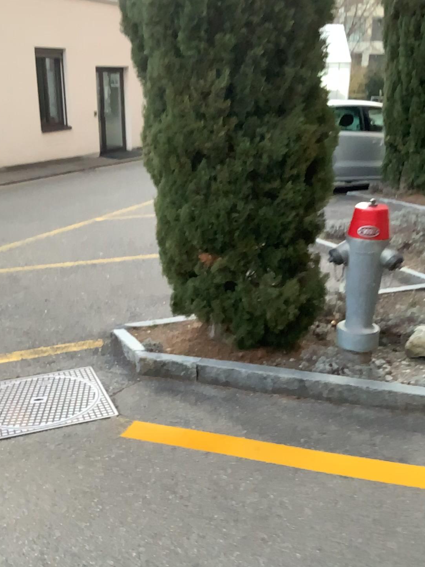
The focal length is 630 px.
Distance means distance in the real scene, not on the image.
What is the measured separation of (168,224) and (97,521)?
168cm

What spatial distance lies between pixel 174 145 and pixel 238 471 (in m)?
1.60

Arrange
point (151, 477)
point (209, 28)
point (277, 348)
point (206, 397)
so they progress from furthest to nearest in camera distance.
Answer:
point (277, 348) > point (206, 397) > point (209, 28) > point (151, 477)

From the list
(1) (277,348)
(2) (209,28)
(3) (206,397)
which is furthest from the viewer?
(1) (277,348)

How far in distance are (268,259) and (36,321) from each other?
6.37ft

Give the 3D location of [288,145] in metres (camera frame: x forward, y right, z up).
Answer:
(3.09, 0.37, 0.67)

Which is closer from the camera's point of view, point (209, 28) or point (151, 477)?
point (151, 477)

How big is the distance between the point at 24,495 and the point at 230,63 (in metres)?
2.07

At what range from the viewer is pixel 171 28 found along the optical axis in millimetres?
2922

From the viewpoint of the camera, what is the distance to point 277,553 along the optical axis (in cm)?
204

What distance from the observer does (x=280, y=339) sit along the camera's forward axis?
354 centimetres

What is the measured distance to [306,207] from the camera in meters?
3.26

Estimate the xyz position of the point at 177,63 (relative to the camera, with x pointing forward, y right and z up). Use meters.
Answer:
(2.97, -0.17, 1.02)

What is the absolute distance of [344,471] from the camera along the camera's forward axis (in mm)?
2450

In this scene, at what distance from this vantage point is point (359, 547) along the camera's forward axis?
205 centimetres

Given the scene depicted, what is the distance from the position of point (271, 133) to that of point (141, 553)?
1955 millimetres

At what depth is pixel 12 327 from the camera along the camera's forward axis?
4.31 meters

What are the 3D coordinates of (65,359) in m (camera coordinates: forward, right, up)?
(3.68, -0.87, -0.45)

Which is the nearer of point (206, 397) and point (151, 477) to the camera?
point (151, 477)

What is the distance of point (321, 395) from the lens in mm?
3056

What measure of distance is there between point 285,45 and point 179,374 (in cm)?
171

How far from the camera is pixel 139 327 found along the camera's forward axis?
397 cm

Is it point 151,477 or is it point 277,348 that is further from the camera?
point 277,348
